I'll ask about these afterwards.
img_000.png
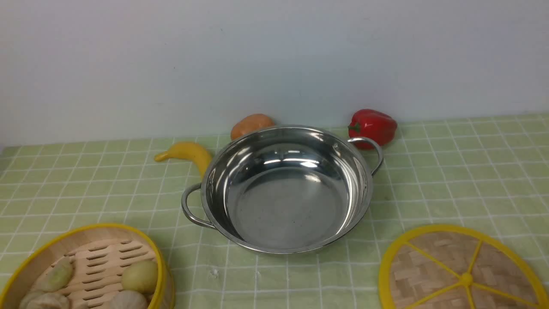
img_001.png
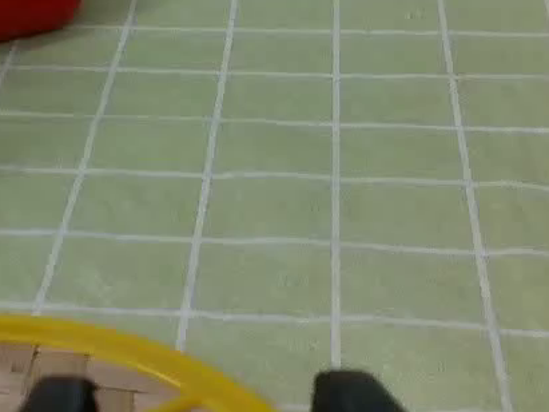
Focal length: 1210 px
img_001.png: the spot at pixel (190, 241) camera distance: 16 inches.
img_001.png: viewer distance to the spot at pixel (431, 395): 14 inches.
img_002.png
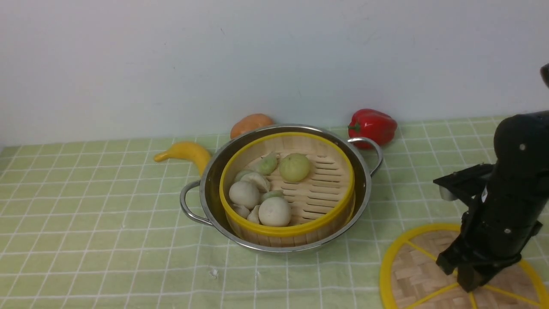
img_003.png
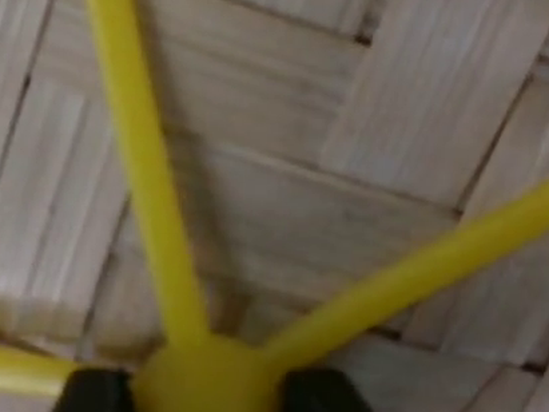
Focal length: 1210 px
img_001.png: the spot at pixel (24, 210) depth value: 17 inches.
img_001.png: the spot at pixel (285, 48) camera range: 21 inches.
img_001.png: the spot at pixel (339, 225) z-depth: 17 inches.
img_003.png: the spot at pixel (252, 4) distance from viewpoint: 4 inches.
